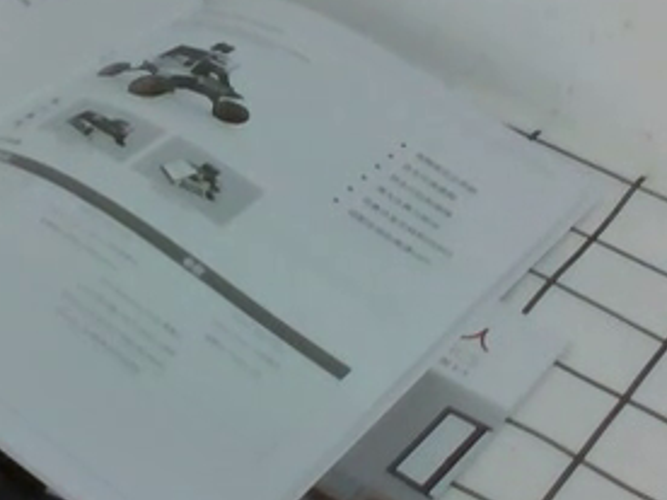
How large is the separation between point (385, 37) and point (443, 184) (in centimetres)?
10.7

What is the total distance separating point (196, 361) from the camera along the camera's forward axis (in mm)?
491

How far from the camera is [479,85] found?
664 millimetres

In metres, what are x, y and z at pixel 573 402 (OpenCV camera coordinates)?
(0.084, 0.054, 0.526)

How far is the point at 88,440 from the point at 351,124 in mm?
210

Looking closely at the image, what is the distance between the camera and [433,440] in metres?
0.49

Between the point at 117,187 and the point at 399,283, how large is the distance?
0.11 metres

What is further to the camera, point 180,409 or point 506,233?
point 506,233

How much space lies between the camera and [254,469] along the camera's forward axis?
463mm

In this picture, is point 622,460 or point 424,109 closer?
point 622,460

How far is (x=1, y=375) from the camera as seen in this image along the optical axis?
0.46m

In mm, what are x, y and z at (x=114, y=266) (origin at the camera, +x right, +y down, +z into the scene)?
(-77, 6, 513)

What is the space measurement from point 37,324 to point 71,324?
1.1cm

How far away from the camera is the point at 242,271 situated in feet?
1.73

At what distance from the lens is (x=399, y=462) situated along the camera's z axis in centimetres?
48.3

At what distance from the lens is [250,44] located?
0.64m

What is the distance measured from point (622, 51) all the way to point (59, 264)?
25.4 centimetres

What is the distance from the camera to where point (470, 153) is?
61.9 centimetres

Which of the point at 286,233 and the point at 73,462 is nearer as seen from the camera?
the point at 73,462

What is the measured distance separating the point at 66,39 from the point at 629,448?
0.948ft

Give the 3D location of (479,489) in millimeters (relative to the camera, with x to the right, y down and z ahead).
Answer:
(48, 78, 484)
